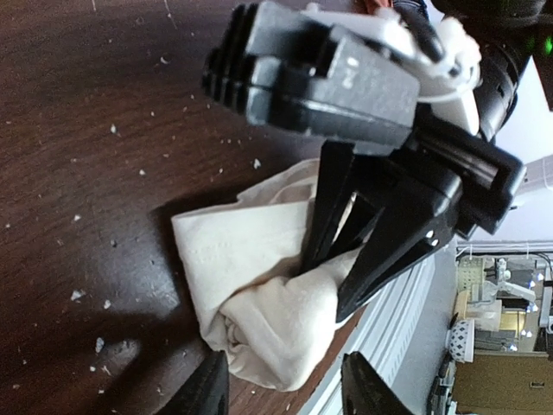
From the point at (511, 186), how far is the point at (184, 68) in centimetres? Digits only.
14.2

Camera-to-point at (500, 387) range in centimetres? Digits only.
174.6

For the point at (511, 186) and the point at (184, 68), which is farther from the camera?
point at (184, 68)

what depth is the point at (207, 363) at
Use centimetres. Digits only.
8.2

